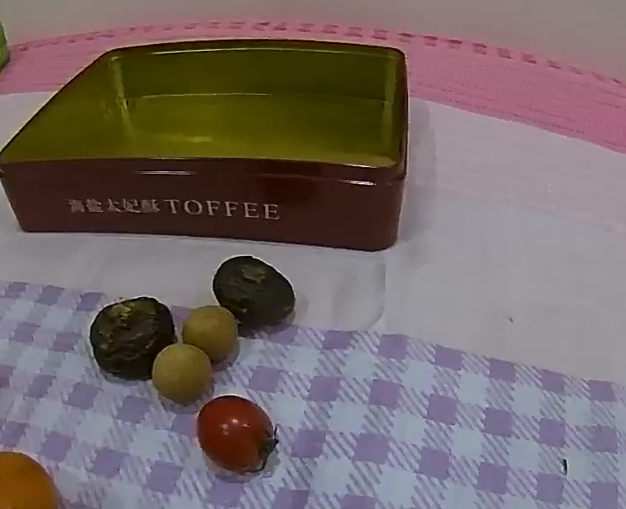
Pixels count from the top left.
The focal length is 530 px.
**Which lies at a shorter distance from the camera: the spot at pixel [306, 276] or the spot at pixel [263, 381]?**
The spot at pixel [263, 381].

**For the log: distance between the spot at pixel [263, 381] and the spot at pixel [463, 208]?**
6.5 inches.

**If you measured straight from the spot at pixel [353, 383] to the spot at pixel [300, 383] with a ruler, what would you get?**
0.9 inches.

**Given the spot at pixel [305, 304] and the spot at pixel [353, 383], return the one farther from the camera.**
The spot at pixel [305, 304].

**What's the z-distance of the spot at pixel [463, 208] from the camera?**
12.2 inches.

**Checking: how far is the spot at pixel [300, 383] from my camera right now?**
8.7 inches.

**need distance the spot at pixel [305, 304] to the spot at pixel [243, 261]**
1.4 inches.

